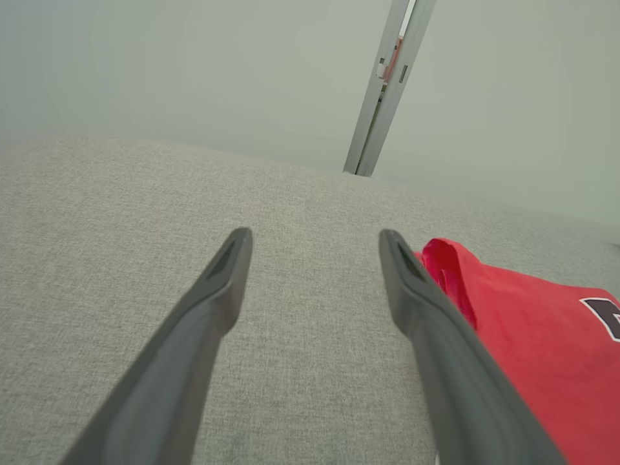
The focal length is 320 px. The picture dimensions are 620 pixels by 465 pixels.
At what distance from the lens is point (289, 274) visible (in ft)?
0.826

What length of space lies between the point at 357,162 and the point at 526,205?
484 millimetres

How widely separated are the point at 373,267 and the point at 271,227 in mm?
101

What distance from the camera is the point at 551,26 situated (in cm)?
59.5

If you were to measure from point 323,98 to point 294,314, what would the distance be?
0.571 m

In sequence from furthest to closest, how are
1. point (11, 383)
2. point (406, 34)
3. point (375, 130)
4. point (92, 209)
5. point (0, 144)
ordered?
point (375, 130) → point (406, 34) → point (0, 144) → point (92, 209) → point (11, 383)

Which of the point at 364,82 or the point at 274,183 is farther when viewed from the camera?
the point at 364,82

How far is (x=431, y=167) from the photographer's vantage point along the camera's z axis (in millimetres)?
773

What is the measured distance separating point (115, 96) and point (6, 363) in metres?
0.665

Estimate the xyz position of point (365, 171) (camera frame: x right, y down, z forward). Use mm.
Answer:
(139, -154, 780)

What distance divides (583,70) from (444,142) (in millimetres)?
318

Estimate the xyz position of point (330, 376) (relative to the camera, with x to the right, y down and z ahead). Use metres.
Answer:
(0.013, 0.088, 0.195)

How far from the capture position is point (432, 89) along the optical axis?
2.186 feet

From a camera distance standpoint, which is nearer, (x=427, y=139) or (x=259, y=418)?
(x=259, y=418)

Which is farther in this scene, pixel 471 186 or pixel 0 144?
pixel 471 186

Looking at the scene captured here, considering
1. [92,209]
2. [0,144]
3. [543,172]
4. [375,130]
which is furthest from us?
[543,172]

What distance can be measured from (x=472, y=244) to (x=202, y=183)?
11.95 inches

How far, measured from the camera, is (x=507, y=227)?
0.411m

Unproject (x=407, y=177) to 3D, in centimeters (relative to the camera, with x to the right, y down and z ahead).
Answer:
(24.6, -14.0, 78.4)

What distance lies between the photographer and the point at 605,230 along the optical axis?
1.670ft

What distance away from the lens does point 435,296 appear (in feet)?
0.249

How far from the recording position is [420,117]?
27.60 inches

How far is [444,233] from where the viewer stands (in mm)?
353
